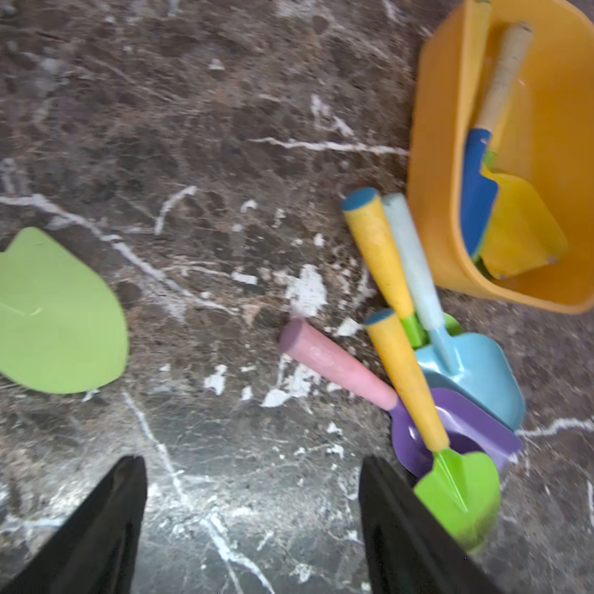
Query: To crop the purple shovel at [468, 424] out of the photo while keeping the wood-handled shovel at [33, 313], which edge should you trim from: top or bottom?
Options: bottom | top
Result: bottom
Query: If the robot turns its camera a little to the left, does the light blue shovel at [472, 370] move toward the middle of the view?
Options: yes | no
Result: no
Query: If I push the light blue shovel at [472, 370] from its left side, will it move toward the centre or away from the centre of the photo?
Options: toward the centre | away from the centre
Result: away from the centre
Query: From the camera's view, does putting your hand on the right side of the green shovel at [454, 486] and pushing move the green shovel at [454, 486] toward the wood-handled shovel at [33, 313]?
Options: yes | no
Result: yes
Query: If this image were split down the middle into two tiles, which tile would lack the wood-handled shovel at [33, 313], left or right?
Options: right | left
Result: right
